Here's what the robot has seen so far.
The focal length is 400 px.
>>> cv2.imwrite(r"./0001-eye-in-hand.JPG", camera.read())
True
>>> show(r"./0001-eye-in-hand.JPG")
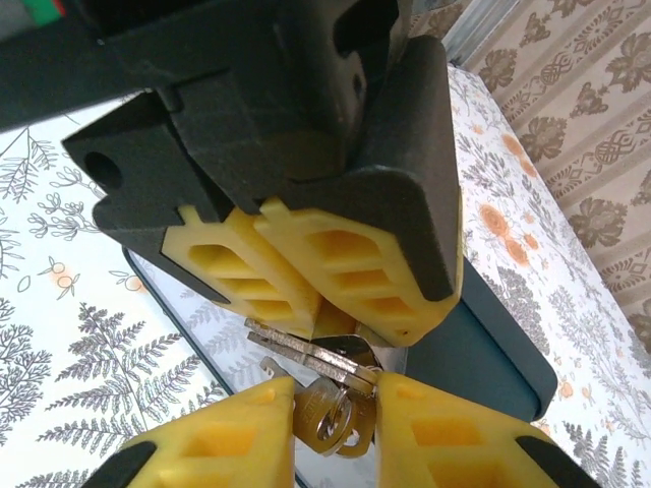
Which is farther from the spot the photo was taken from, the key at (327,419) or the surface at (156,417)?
The surface at (156,417)

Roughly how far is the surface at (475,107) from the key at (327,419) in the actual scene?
22.5 in

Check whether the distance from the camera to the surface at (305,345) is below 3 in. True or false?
False

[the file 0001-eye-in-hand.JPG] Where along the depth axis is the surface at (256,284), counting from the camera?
3.2 in

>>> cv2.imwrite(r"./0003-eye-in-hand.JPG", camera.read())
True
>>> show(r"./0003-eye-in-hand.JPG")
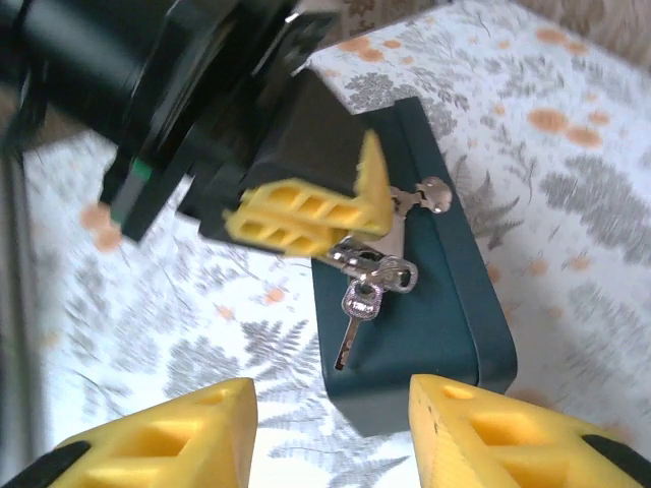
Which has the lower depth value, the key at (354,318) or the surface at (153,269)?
The key at (354,318)

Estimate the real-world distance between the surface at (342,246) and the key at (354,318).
1.2 in

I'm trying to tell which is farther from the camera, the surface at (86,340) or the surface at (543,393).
The surface at (86,340)

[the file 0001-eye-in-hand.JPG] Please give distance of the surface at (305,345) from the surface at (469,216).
14.3 in

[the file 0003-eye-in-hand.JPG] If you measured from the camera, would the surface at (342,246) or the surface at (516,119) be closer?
The surface at (342,246)

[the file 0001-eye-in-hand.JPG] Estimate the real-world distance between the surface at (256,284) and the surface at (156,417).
6.3 in

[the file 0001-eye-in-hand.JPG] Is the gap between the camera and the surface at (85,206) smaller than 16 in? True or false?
True

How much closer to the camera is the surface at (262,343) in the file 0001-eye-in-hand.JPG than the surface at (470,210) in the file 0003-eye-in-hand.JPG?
10.8 in

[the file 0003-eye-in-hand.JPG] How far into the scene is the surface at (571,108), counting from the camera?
17.6 in

